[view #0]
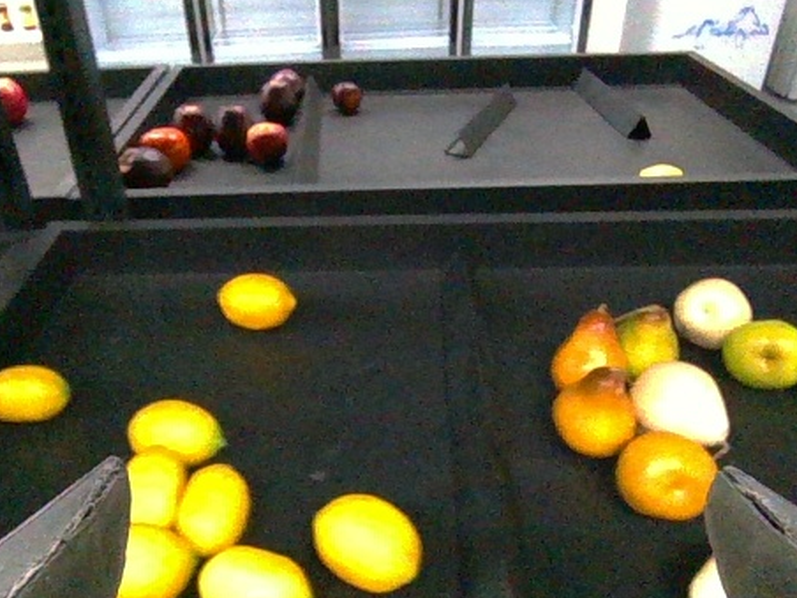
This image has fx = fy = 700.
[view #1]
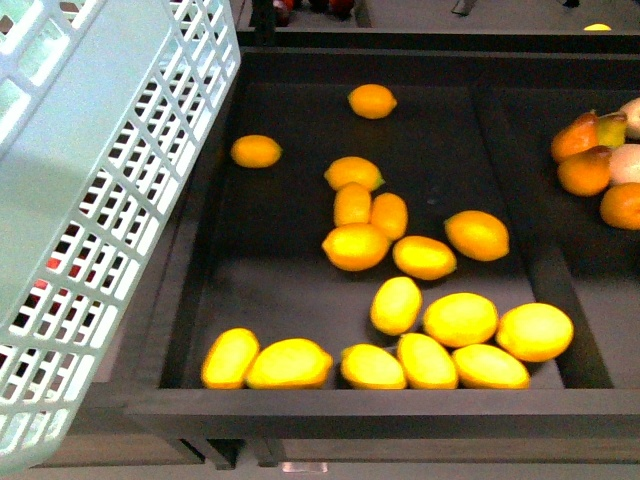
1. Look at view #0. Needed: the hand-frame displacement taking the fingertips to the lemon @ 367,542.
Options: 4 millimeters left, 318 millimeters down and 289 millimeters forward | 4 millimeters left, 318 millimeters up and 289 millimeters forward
4 millimeters left, 318 millimeters down and 289 millimeters forward
